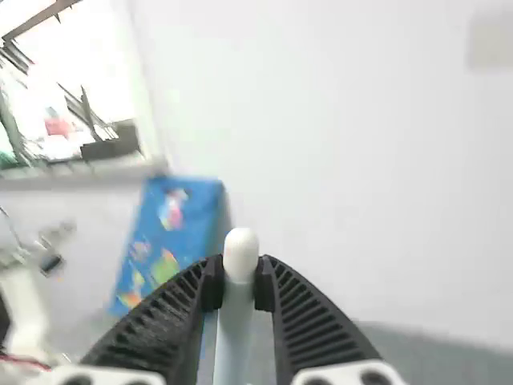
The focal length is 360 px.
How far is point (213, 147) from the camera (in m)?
0.630
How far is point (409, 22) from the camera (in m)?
0.424
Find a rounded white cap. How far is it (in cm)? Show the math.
Position in the image: (241, 241)
Edges: (224, 253), (257, 256)
Apparent size = sqrt((257 - 224)**2 + (256 - 253)**2) = 33 px
Physical size ~ 1.1 cm
Distance from the camera = focal length * physical size / apparent size = 360 * 1.1 / 33 = 12.0 cm
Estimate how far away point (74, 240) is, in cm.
94.9
